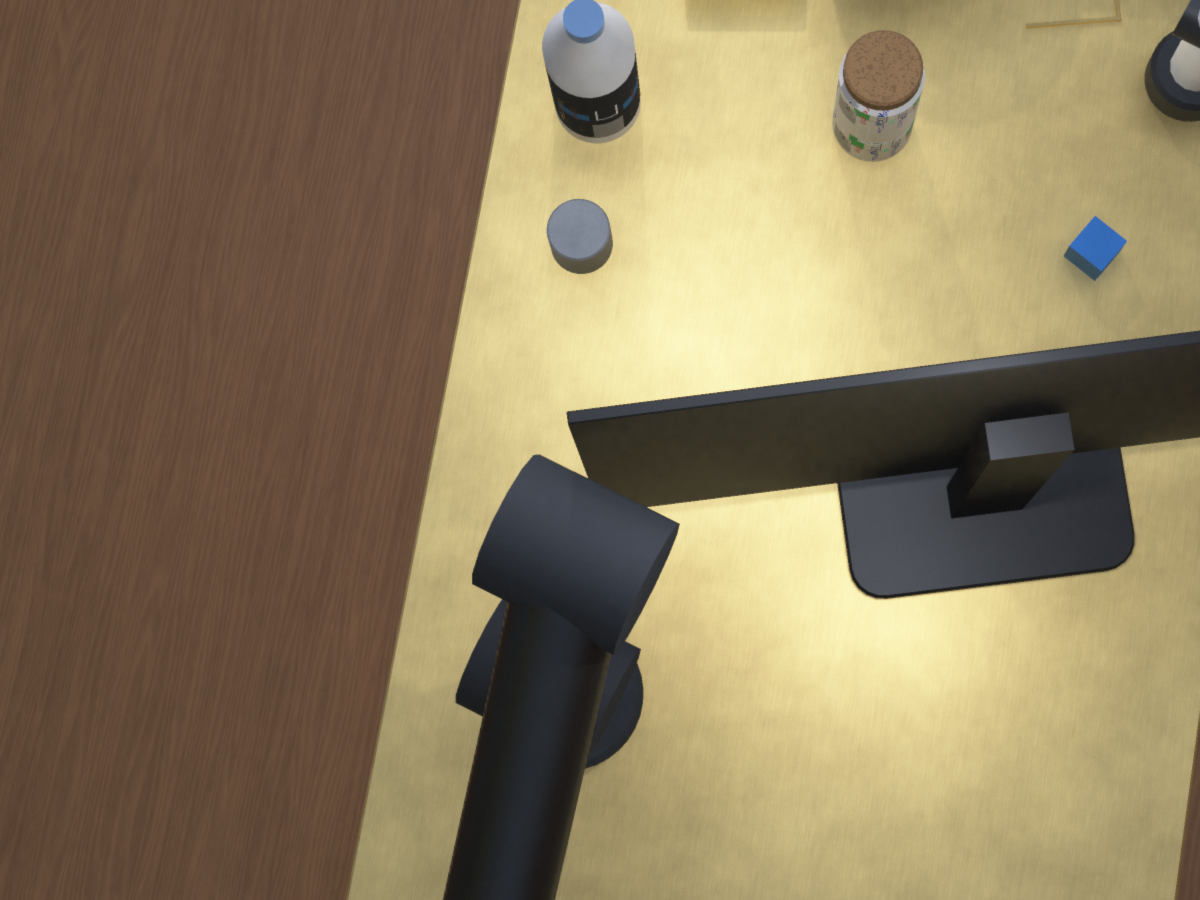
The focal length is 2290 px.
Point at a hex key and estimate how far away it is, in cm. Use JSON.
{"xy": [1080, 20], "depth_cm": 183.3}
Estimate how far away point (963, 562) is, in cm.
175.8
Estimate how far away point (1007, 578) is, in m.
1.754
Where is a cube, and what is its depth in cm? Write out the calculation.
Pixel: (1095, 248)
Endpoints: (1079, 267), (1110, 228)
Span in the image = sqrt((1110 - 1079)^2 + (267 - 228)^2) = 50 px
Actual span: about 3.8 cm
Distance from the camera = focal length * actual span / span in the image = 2290 * 3.8 / 50 = 174.0 cm
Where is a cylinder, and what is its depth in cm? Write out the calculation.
Pixel: (580, 236)
Endpoints: (569, 200), (590, 272)
Span in the image = sqrt((590 - 569)^2 + (272 - 200)^2) = 75 px
Actual span: about 5.9 cm
Distance from the camera = focal length * actual span / span in the image = 2290 * 5.9 / 75 = 180.1 cm
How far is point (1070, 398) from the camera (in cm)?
145.9
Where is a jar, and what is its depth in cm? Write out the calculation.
Pixel: (877, 95)
Endpoints: (837, 85), (917, 105)
Span in the image = sqrt((917 - 837)^2 + (105 - 85)^2) = 82 px
Actual span: about 6.1 cm
Distance from the camera = focal length * actual span / span in the image = 2290 * 6.1 / 82 = 170.4 cm
